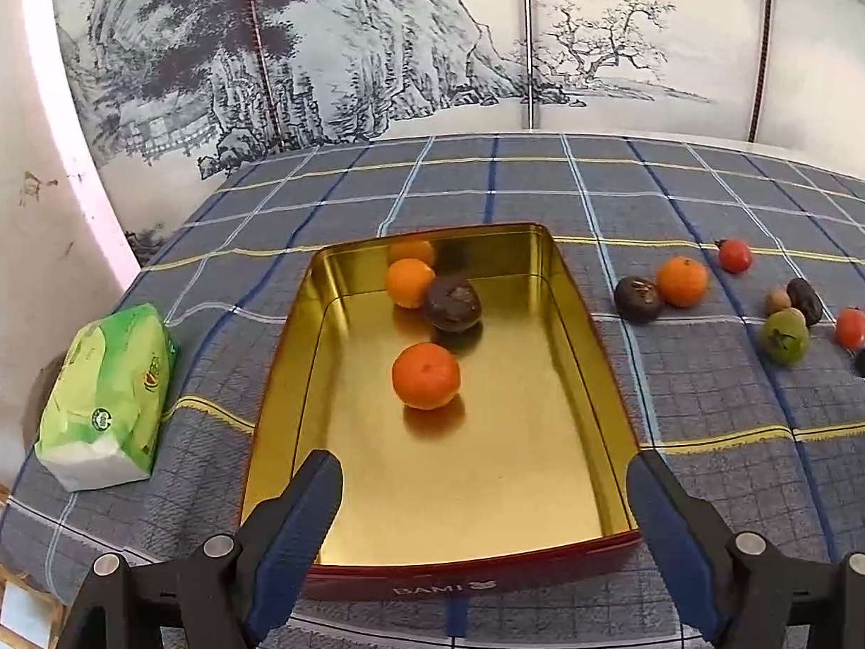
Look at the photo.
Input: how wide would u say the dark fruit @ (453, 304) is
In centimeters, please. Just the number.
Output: 4.0
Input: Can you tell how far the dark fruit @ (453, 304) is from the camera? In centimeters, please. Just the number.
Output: 28.8
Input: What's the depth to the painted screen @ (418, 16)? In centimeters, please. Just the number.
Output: 60.4
